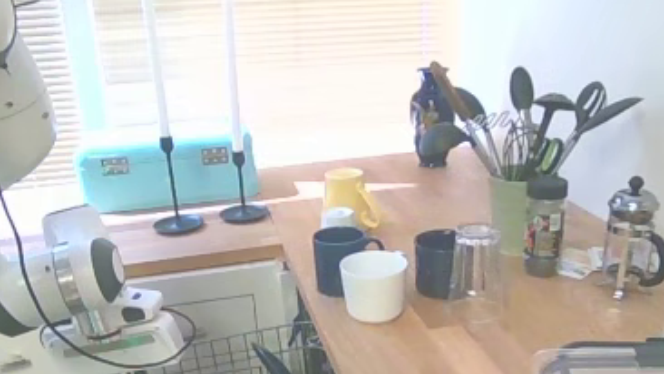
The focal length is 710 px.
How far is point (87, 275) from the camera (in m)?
0.89
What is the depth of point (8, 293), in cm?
87.0
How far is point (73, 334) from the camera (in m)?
1.04
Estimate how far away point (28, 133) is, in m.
0.75
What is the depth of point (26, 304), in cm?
87.9
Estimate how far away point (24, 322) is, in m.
0.89
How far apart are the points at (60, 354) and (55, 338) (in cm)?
2.7
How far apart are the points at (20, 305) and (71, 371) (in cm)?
21.1
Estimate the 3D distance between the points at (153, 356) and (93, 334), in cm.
9.1
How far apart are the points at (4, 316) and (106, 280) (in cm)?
12.8
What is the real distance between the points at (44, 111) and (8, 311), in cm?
26.6
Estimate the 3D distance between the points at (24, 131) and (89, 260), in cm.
20.2
